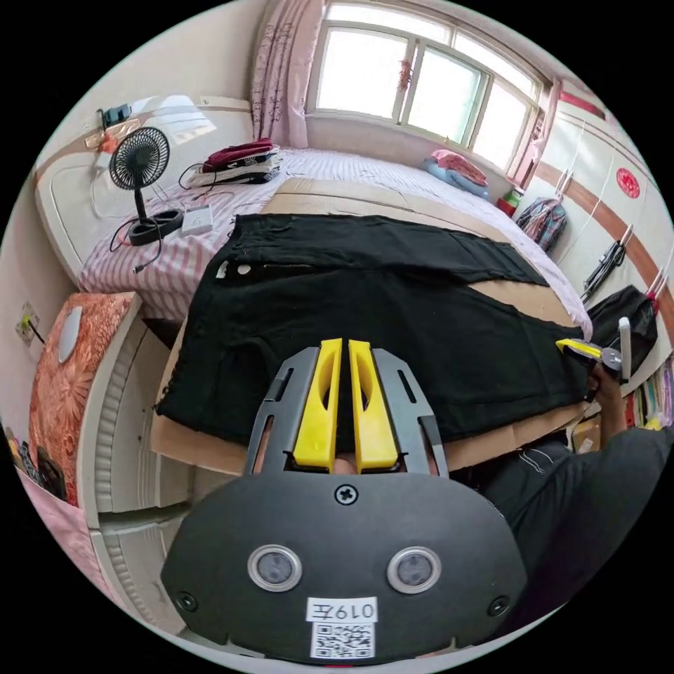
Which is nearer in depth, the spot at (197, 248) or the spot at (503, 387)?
the spot at (503, 387)
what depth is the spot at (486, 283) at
44.7cm
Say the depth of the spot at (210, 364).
22.2cm
